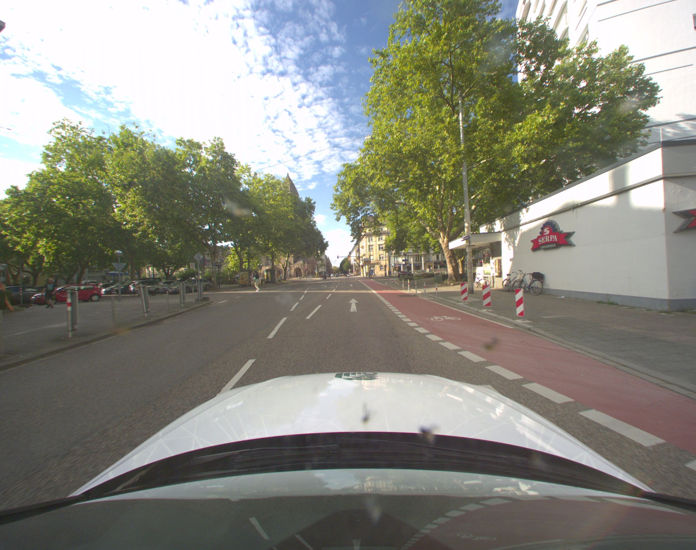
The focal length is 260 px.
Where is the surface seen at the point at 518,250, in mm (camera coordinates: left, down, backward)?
(-9045, -1256, -14224)

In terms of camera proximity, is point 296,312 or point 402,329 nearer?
point 402,329

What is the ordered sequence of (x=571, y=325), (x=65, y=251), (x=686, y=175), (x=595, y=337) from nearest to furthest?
(x=595, y=337) < (x=571, y=325) < (x=686, y=175) < (x=65, y=251)

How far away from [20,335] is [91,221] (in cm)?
3838

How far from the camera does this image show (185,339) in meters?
6.26

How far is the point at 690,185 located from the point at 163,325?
1570cm

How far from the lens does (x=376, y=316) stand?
29.0 feet

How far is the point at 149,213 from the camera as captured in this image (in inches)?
921

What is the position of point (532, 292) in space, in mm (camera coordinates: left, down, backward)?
(-8247, 845, -11938)

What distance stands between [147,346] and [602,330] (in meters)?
10.1

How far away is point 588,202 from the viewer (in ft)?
30.7

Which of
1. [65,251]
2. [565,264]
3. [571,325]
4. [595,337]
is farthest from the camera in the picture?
[65,251]

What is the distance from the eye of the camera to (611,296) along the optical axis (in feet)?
28.2

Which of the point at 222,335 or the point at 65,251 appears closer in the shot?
the point at 222,335

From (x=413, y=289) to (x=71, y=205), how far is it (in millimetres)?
38820

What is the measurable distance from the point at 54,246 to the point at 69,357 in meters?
45.8

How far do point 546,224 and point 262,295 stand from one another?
1726 centimetres

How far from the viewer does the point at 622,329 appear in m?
5.76

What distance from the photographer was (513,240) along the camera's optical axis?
1476 cm

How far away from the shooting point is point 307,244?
56.4 metres

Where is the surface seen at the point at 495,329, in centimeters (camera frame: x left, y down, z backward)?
(-358, 138, -654)

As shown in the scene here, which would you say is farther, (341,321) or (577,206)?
(577,206)

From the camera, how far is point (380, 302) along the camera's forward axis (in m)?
13.1
